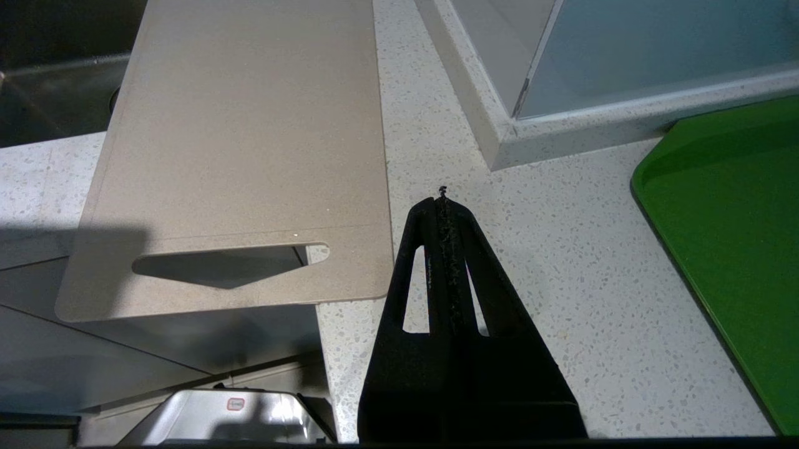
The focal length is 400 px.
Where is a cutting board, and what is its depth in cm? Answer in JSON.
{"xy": [249, 136], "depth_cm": 38.2}
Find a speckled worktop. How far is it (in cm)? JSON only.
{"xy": [561, 280], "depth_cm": 31.6}
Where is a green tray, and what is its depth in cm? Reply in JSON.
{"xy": [736, 237], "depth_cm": 33.0}
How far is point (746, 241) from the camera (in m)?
0.329
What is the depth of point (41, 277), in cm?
40.1
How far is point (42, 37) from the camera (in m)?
0.652
